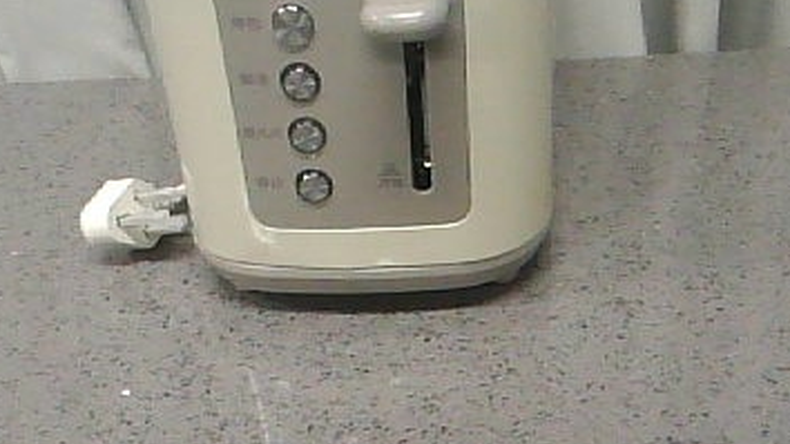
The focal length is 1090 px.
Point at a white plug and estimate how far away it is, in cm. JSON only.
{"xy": [128, 215], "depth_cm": 46.7}
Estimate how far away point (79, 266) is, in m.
0.482
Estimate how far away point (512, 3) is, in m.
0.369
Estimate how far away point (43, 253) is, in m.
0.493
